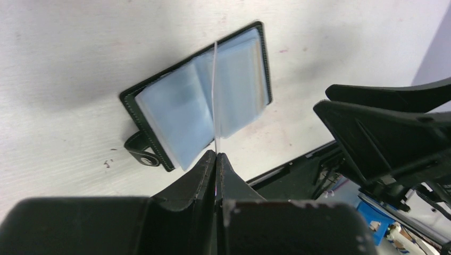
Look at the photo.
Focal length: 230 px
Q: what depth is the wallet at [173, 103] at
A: 8.5 inches.
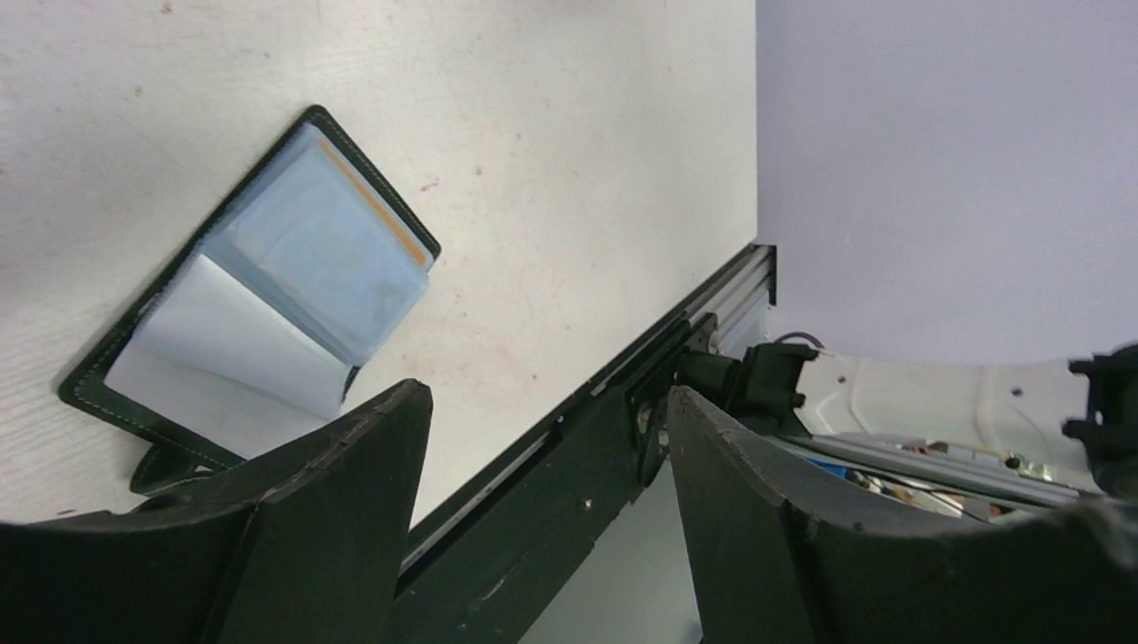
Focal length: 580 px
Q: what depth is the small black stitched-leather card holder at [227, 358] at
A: 9.9 inches.
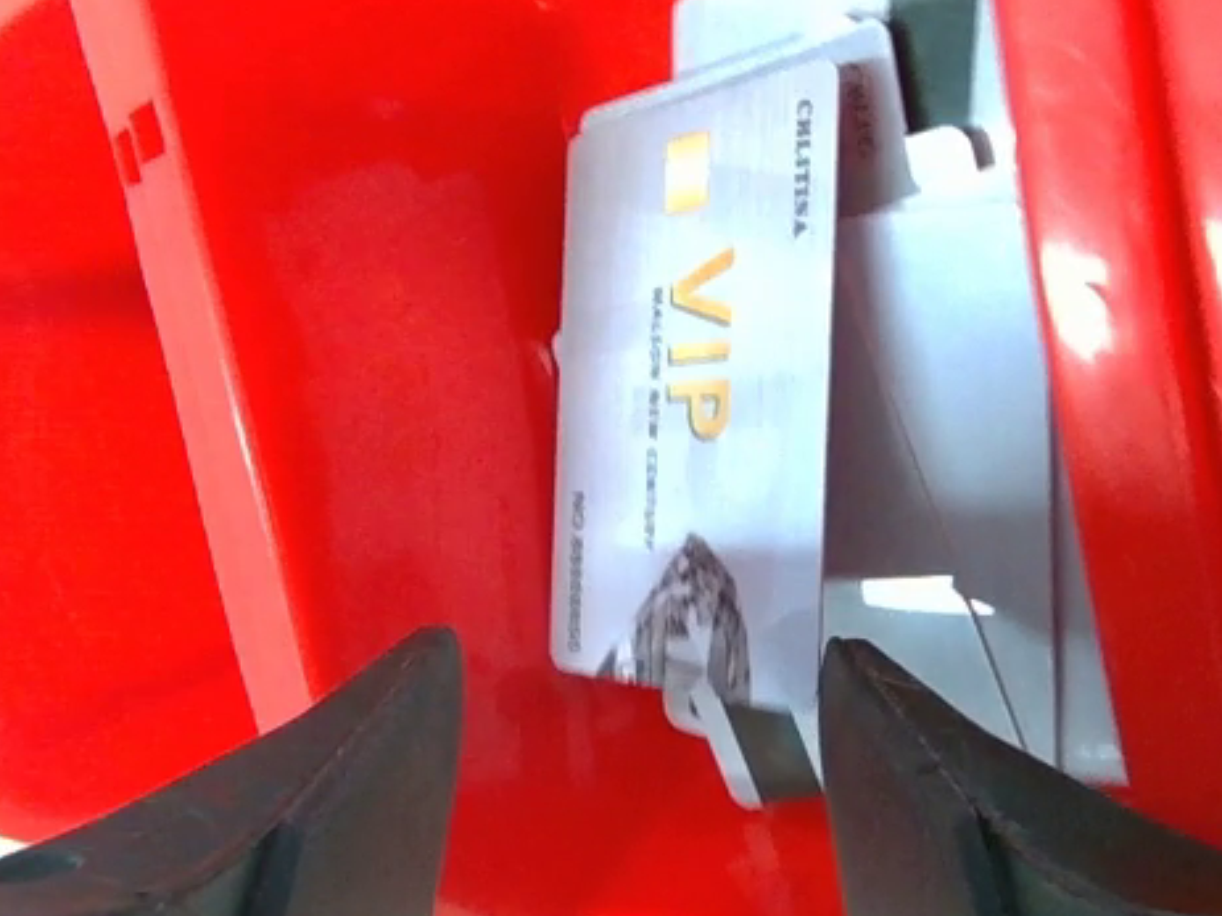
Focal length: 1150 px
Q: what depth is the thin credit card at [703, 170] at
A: 6.2 inches.
